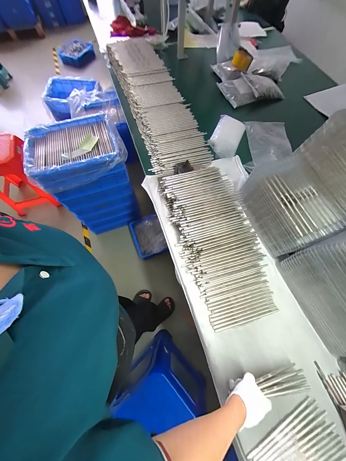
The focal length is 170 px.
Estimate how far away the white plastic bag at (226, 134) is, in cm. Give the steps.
Opposite edges: (235, 119), (217, 157)
Physical span ~ 19.6 cm
Span in the image = sqrt((235 - 217)**2 + (157 - 119)**2) = 42 px
Depth = focal length * physical span / span in the image = 170 * 19.6 / 42 = 79.3 cm
